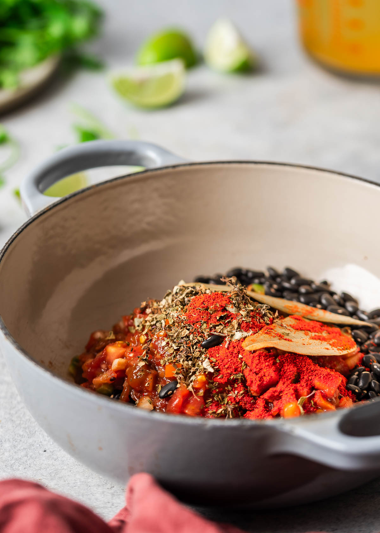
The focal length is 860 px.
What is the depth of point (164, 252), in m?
0.494
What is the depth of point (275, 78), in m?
0.801
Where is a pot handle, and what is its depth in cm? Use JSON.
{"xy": [85, 162], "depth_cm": 46.9}
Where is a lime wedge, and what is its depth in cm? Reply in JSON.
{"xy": [151, 83], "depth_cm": 74.0}
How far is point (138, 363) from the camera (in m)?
0.398
